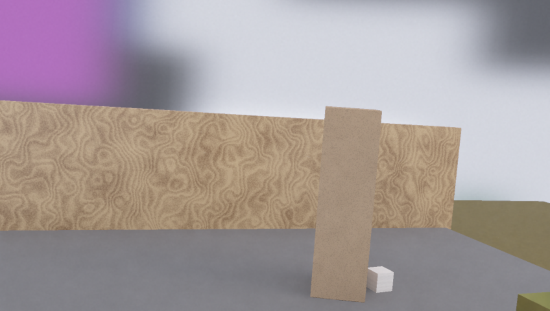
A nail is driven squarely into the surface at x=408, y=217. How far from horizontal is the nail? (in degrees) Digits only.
0
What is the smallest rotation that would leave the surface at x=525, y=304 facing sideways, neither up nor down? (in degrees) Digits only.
0
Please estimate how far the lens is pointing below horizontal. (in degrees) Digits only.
6
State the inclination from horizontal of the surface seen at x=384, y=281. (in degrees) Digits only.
90
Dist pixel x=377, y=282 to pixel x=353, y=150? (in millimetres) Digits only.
180
